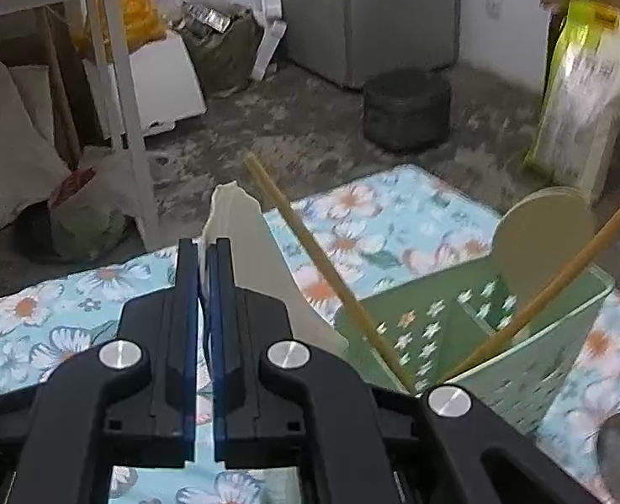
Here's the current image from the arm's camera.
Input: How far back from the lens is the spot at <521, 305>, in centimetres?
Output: 27.3 cm
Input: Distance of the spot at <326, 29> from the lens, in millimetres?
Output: 1939 mm
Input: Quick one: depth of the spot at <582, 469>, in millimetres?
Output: 298 mm
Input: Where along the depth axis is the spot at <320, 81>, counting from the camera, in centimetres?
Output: 213.9 cm
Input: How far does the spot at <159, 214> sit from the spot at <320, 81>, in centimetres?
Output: 108.8 cm
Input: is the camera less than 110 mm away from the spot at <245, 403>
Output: yes
